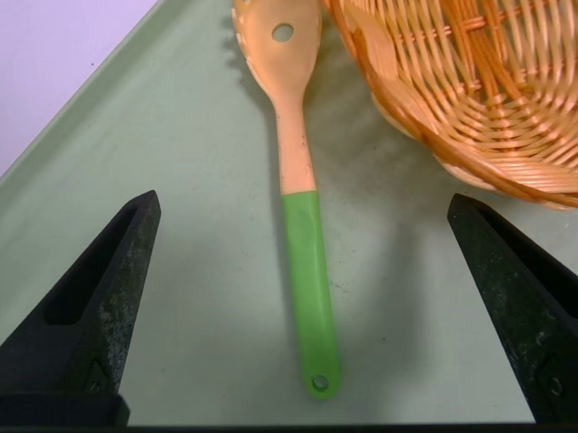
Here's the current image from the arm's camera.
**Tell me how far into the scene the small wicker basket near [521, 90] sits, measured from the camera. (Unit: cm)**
14.1 cm

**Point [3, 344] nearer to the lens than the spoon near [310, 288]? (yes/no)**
yes

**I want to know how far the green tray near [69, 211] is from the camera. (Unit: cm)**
17.8 cm

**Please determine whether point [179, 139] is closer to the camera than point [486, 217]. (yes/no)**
no

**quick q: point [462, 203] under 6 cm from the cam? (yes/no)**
no

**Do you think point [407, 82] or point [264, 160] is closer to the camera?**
point [407, 82]

